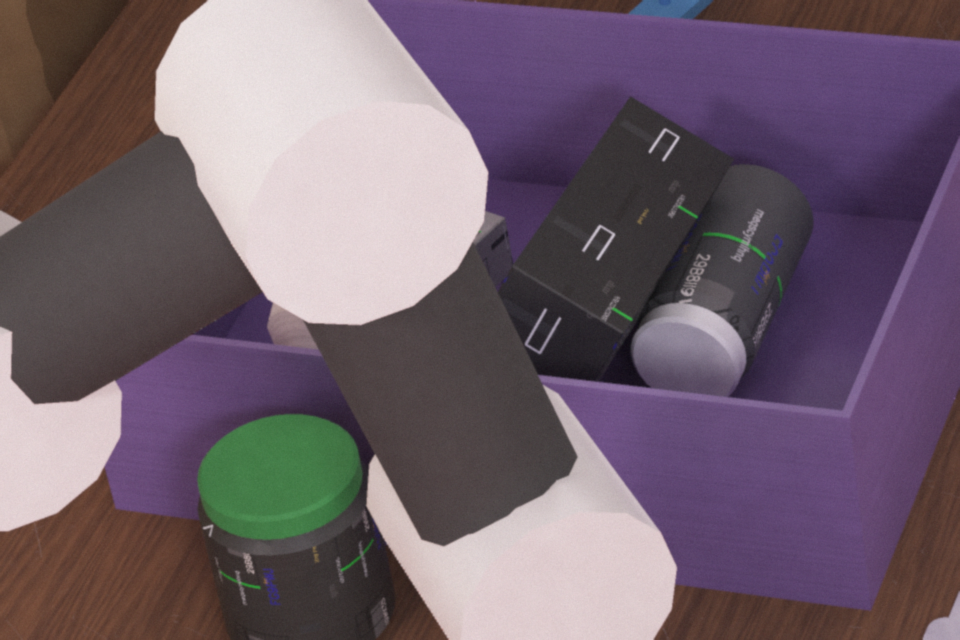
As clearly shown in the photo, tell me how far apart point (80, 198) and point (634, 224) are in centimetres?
42.8

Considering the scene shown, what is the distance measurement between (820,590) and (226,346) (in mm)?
310

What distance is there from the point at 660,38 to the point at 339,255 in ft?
1.955

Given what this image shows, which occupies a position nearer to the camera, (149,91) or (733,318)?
(733,318)

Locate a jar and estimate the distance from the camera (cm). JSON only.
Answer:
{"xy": [723, 285], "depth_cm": 198.5}

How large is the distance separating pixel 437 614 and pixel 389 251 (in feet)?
0.696

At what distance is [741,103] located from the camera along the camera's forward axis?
2091 mm

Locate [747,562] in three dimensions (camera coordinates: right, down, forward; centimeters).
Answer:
(12.8, 11.6, 188.2)

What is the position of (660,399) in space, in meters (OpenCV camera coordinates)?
(0.084, 0.037, 1.834)

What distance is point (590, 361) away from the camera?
190.4 cm

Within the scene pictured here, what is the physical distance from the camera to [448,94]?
7.079 feet

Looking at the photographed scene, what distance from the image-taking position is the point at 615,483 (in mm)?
1681

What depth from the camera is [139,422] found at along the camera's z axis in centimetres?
196.6

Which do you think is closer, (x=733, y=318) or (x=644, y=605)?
(x=644, y=605)

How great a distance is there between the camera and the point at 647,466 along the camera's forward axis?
1864mm

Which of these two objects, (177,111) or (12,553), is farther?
(12,553)

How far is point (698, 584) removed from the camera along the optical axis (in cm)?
190.3

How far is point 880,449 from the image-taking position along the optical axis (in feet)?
6.098
